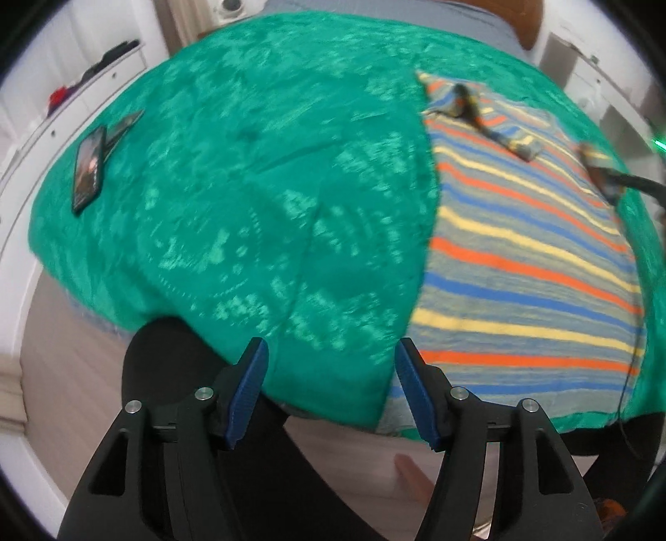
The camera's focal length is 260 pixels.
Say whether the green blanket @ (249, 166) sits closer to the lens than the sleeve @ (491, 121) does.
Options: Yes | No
Yes
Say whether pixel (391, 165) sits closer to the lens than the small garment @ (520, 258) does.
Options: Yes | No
No
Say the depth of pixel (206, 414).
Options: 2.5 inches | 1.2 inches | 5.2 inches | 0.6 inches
2.5 inches
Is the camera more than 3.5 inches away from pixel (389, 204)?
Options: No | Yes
Yes
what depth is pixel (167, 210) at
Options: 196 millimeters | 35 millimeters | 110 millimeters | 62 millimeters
196 millimeters
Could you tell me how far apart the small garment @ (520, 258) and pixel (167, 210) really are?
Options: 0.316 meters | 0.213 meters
0.316 meters
